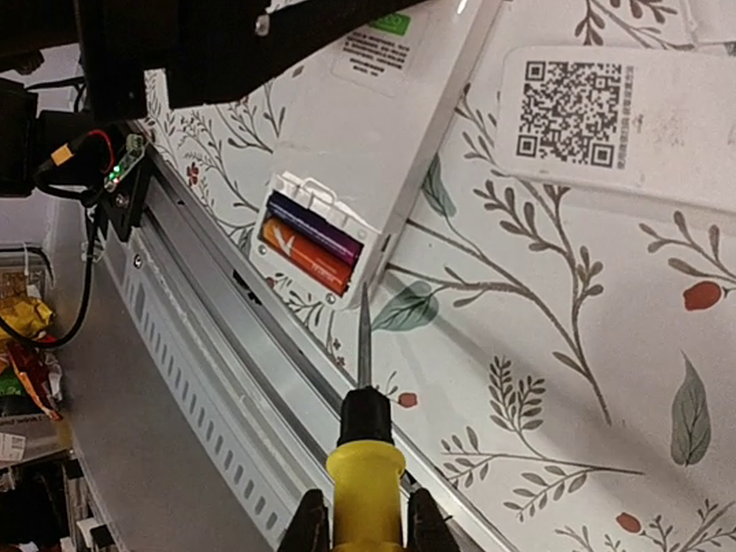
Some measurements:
distance camera pixel (628, 344)
Report lengths in centimeters. Tell me briefly. Answer: Close to 11.3 cm.
Please report the distance between the lens and pixel (214, 382). Report lengths in centimeters. Answer in a sentence. Answer: Its depth is about 24.9 cm.
Which is farther from the spot the photo was taken from, pixel (210, 111) or pixel (712, 28)? Tell me briefly. Answer: Pixel (210, 111), I'd say.
I'm trying to figure out if pixel (280, 348) or pixel (609, 280) is closer to the camera. Which? Tell me briefly. Answer: Pixel (609, 280), I think.
